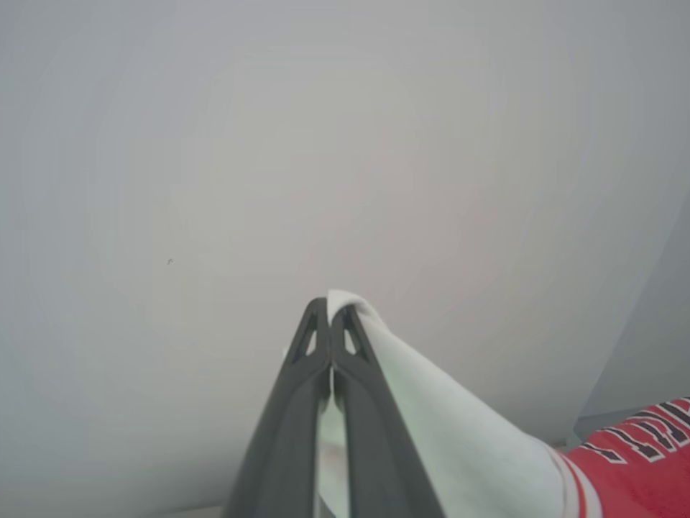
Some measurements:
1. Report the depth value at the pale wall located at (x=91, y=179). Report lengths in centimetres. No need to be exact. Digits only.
37
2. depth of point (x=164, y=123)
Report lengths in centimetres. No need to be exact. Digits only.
37
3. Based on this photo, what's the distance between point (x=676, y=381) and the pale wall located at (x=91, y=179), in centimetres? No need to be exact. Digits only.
131
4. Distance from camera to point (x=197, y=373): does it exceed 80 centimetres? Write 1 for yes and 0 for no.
0
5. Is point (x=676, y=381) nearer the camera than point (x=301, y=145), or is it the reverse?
point (x=301, y=145)
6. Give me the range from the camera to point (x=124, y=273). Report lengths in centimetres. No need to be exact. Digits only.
43
